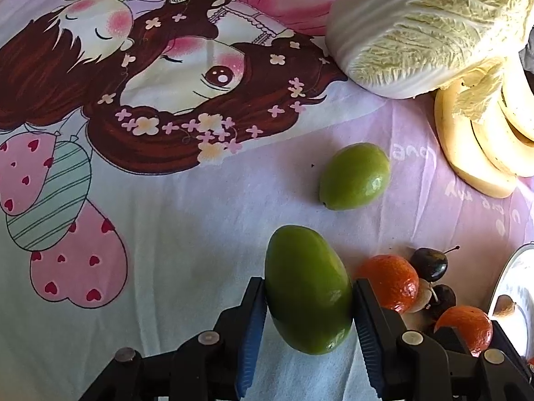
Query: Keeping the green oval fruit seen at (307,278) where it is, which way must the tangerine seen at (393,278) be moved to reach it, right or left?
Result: left
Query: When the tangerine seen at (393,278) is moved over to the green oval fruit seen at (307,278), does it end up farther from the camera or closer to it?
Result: closer
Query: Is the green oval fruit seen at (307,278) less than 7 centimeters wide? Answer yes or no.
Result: Yes
